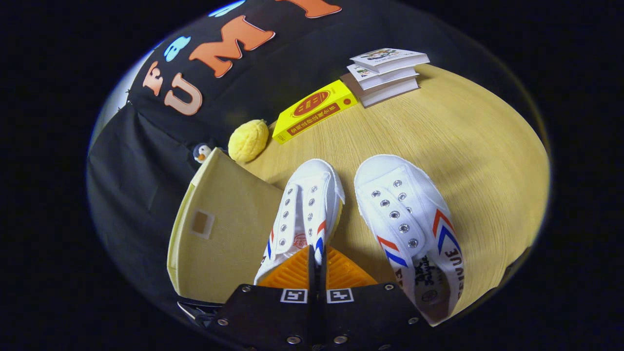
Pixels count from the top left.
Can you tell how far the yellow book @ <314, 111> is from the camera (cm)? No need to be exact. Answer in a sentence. It's roughly 38cm from the lens.
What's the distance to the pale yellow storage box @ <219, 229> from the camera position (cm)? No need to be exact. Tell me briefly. Close to 17cm.
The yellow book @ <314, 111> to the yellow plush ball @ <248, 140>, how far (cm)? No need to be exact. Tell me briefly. Best guess: 24cm.
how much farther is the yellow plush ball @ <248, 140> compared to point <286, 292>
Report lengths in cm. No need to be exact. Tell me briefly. By about 40cm.
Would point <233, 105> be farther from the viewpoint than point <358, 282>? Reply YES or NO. YES
